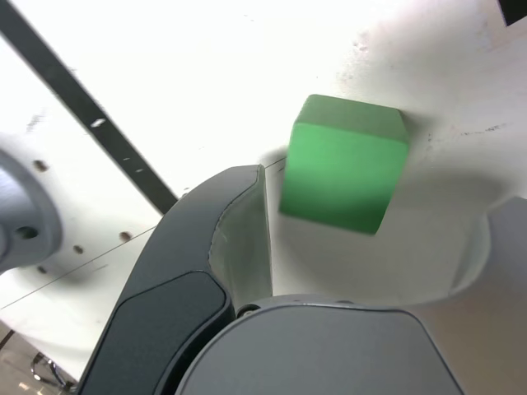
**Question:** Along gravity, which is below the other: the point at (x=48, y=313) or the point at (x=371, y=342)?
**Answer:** the point at (x=48, y=313)

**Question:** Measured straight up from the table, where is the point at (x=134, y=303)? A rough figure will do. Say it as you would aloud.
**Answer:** four inches

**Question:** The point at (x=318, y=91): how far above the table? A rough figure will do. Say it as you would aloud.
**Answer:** zero inches

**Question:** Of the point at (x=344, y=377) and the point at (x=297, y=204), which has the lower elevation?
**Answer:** the point at (x=297, y=204)

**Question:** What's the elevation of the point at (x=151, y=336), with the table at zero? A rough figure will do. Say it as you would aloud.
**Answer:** four inches

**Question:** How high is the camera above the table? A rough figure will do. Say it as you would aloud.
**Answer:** six inches

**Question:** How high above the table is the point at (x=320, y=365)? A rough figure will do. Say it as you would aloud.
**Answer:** five inches

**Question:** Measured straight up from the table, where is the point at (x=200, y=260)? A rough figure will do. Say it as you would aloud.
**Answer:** four inches

